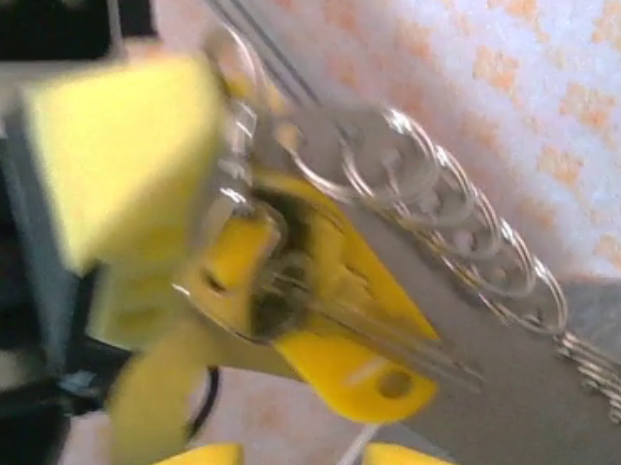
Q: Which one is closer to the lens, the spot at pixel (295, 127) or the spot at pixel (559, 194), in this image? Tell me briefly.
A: The spot at pixel (295, 127), by the look of it.
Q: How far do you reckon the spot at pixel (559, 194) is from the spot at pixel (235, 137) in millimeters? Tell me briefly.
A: Approximately 661 millimetres.
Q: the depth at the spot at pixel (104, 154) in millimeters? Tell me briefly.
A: That's 107 millimetres.
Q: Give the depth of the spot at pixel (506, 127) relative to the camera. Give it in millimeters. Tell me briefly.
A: Its depth is about 679 millimetres.
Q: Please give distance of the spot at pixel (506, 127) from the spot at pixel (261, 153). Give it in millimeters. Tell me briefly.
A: The distance is about 618 millimetres.
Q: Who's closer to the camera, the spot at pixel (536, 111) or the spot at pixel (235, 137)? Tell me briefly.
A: The spot at pixel (235, 137) sits closer.
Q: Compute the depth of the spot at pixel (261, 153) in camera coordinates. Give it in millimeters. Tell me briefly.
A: About 106 millimetres from the camera.
